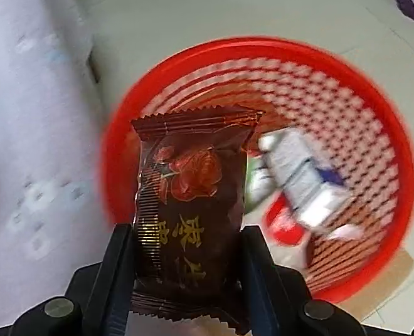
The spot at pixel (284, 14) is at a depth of 1.474m.
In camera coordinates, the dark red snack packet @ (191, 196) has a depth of 0.112m.
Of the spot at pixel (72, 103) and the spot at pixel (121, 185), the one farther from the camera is the spot at pixel (72, 103).
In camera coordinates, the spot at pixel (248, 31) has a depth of 1.424m.
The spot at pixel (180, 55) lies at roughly 0.281m from the camera.
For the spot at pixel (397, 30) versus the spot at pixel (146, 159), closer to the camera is the spot at pixel (146, 159).
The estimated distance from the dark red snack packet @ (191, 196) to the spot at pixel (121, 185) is 0.137m.
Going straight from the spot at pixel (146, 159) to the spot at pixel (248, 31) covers 1.417m.
